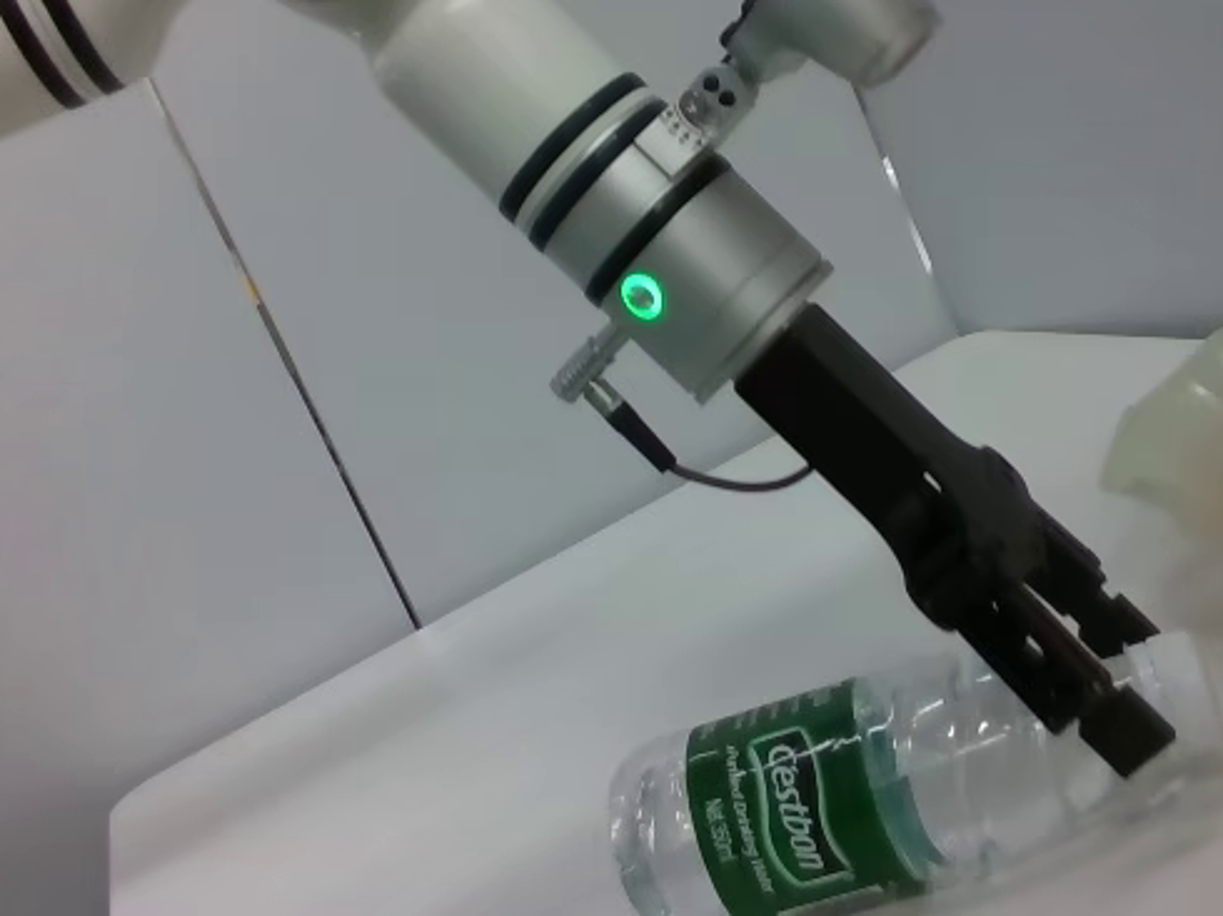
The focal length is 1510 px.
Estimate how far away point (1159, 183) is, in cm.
79.8
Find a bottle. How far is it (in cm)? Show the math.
Pixel: (862, 792)
Edge pixels: (614, 857), (1213, 702)
Size in the image = √((1213 - 614)² + (857 - 702)²) = 619 px
Real size ≈ 17.8 cm
Distance = focal length · real size / size in the image = 1510 · 17.8 / 619 = 43.4 cm
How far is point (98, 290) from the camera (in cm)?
82.1
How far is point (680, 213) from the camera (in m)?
0.41
